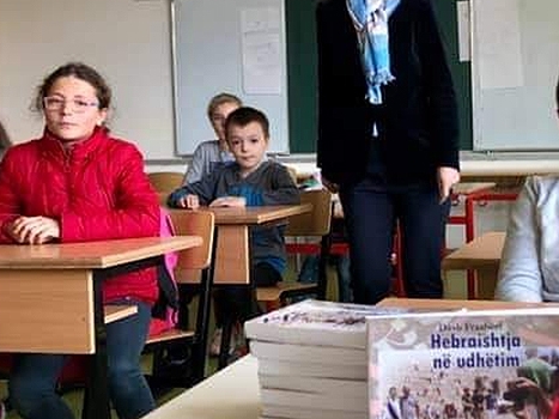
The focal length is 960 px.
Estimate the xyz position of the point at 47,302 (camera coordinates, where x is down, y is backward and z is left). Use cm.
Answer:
(19, -209, 48)

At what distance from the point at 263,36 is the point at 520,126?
70.7 inches

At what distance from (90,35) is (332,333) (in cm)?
640

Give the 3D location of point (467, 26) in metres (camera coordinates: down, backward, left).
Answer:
(-1.13, -5.83, -1.16)

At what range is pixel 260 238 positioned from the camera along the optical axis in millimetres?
3730

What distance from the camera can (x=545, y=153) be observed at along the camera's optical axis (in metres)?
5.77

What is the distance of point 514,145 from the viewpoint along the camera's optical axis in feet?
19.1

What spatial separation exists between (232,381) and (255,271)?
2.60 metres

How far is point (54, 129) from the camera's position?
2518mm

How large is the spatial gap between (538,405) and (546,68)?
5.22 meters

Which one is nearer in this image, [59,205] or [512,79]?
[59,205]

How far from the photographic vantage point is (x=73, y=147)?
254 centimetres

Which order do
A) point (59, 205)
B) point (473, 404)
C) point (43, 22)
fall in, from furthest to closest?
point (43, 22), point (59, 205), point (473, 404)

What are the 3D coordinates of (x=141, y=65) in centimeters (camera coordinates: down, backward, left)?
(-100, -678, 94)

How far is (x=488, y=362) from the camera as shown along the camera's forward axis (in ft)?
2.56

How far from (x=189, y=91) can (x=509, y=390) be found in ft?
19.6

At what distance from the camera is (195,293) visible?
3.68 metres

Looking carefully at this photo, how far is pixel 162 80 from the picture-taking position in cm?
672

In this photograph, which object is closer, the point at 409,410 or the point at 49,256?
the point at 409,410

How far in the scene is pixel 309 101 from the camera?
20.6 ft

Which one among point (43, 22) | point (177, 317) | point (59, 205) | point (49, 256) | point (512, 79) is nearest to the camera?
point (49, 256)

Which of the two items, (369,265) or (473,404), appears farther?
(369,265)

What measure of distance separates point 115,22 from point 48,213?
4580 millimetres
